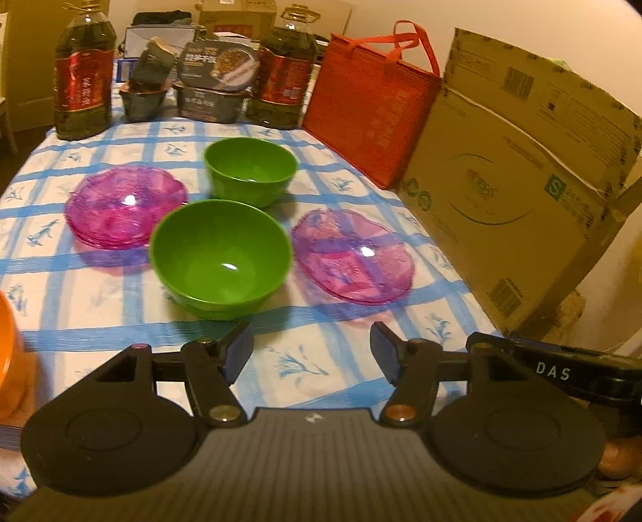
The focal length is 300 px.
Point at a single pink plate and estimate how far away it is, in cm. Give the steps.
Location: (352, 257)
Edges: (293, 228), (411, 288)
Size in pixels = sqrt((411 - 293)**2 + (288 - 228)**2) = 132 px
True size ~ 18.0 cm
Depth = focal length * true size / size in pixels = 300 * 18.0 / 132 = 40.9 cm
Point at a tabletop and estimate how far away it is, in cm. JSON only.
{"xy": [100, 321], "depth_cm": 26.4}
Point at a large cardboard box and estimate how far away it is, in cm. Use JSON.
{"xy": [517, 181], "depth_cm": 36.7}
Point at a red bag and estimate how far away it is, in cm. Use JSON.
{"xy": [368, 109], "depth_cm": 60.4}
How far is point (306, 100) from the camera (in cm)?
88.3
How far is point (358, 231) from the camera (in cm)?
47.4
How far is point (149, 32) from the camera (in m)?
0.73
